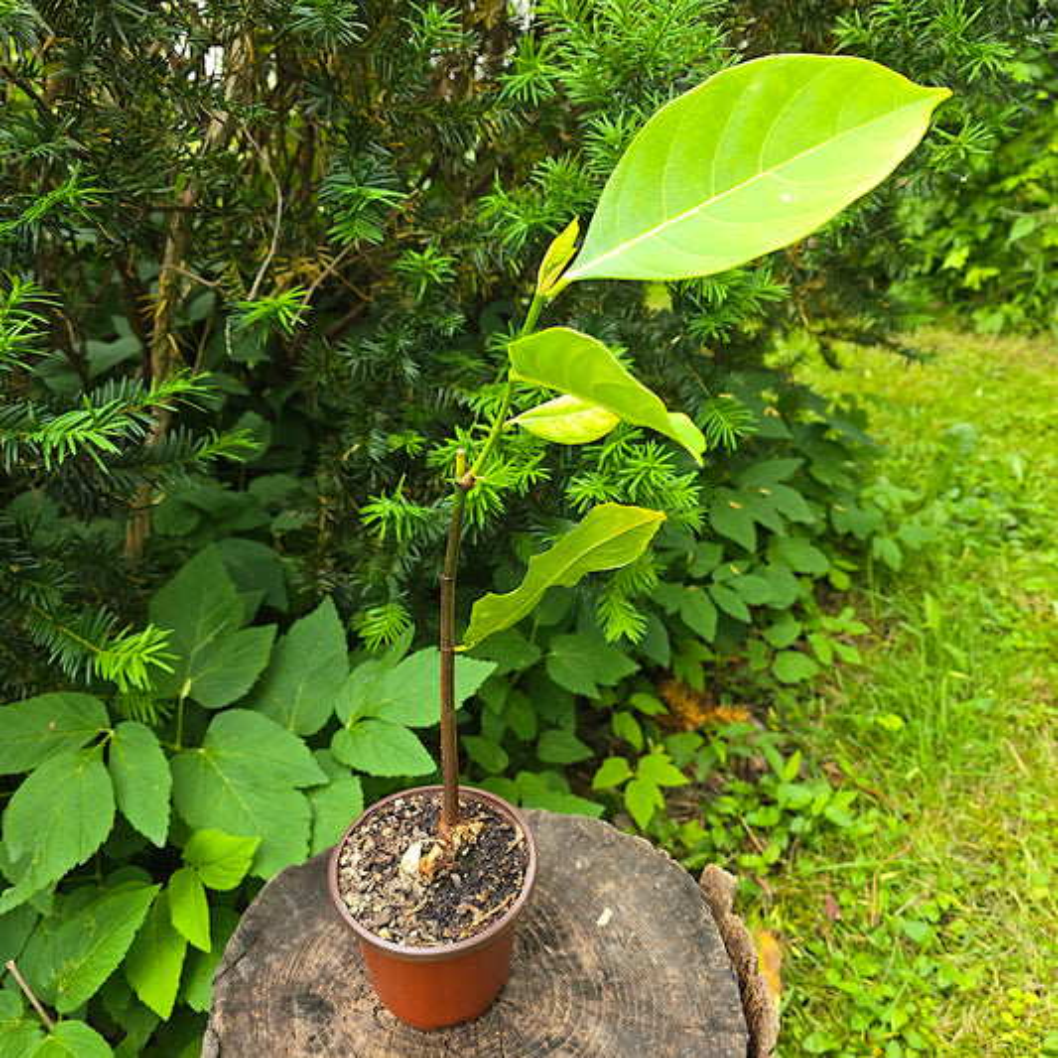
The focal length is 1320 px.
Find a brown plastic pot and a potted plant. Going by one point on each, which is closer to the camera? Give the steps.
Brown plastic pot: at (439, 965), depth ≈ 65.1 cm
Potted plant: at (640, 231), depth ≈ 50.9 cm
Comparison: 50.9 < 65.1
Closer: potted plant
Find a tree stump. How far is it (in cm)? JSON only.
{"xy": [556, 989], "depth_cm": 71.9}
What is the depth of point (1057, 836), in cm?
105.2
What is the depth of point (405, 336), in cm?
83.1
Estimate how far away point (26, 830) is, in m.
0.734
